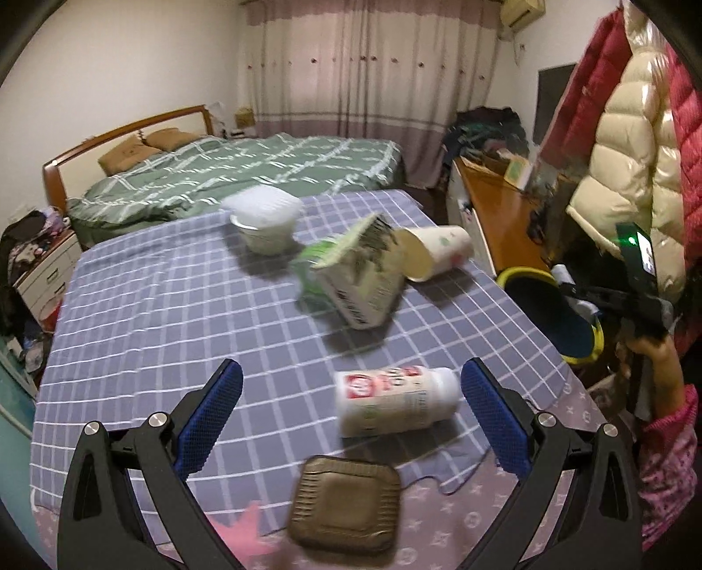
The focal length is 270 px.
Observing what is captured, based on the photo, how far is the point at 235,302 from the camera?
282 millimetres

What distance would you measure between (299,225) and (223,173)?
1.168 metres

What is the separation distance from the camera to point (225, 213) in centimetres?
40.4

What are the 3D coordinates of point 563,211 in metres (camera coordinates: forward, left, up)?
(0.613, -0.665, 0.238)

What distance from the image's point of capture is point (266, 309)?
0.276 m

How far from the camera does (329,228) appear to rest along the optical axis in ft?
1.334

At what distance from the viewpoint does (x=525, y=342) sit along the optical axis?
24.8 centimetres

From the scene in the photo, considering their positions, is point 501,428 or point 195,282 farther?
point 195,282

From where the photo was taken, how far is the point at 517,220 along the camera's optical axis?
3.195 feet

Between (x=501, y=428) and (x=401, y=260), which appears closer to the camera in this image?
(x=501, y=428)

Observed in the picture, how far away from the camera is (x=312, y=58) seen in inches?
87.20

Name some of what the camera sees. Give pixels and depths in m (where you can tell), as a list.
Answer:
- green wrapper (316, 259)
- white bowl (268, 224): 0.307 m
- checked cloth (176, 307): 0.267 m

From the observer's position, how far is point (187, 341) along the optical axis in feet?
0.767

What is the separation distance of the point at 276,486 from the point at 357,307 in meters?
0.163

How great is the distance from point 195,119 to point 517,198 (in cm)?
303.1

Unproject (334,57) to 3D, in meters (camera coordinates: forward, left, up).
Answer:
(2.164, 0.147, 2.562)

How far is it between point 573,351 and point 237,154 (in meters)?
2.074

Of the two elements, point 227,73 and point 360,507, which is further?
point 227,73
